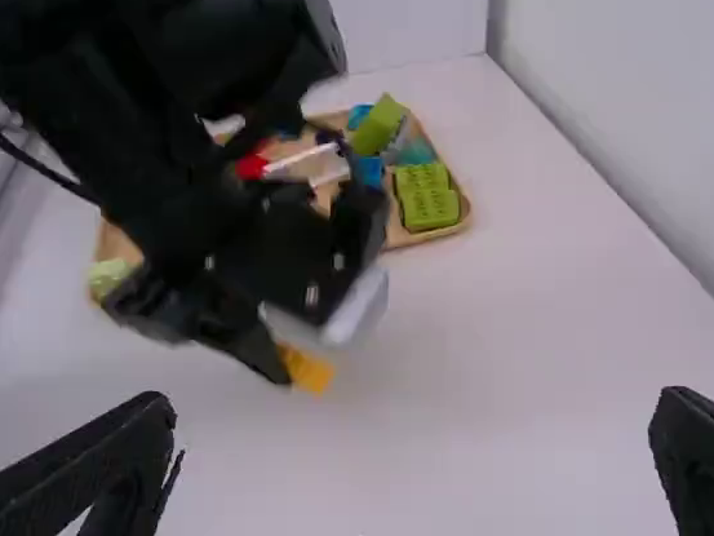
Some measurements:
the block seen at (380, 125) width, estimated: 3.9 cm
